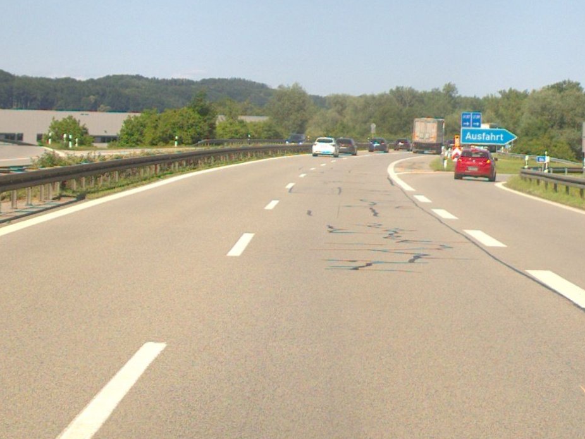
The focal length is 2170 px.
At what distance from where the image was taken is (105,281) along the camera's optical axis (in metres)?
22.0

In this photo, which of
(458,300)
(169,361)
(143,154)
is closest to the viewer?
(169,361)

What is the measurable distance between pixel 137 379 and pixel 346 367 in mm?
1660

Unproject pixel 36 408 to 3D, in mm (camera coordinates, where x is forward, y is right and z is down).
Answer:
(12109, -1422, 1043)

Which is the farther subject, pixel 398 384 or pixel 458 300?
pixel 458 300

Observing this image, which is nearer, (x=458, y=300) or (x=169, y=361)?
(x=169, y=361)

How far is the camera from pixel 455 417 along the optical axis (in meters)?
12.0

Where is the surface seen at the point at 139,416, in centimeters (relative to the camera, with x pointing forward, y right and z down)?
(1185, -83, 106)

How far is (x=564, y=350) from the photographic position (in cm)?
1587

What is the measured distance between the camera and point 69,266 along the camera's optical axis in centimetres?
2429

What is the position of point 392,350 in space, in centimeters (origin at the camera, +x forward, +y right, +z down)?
(1565, 72, 94)

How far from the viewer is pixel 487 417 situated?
39.2 feet

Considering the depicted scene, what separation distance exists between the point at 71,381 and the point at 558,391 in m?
2.99

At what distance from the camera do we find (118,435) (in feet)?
36.5

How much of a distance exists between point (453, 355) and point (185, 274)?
28.2ft

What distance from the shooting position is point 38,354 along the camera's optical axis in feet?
49.0

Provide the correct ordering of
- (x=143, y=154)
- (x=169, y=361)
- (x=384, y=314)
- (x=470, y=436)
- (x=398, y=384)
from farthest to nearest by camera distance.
(x=143, y=154) → (x=384, y=314) → (x=169, y=361) → (x=398, y=384) → (x=470, y=436)

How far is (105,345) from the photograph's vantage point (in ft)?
51.3

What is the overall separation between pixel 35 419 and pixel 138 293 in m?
8.67

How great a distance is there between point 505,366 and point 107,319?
4227 mm

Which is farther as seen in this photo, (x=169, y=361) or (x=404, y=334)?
(x=404, y=334)

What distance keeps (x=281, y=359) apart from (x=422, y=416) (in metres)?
2.93

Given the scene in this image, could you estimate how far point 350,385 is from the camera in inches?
529
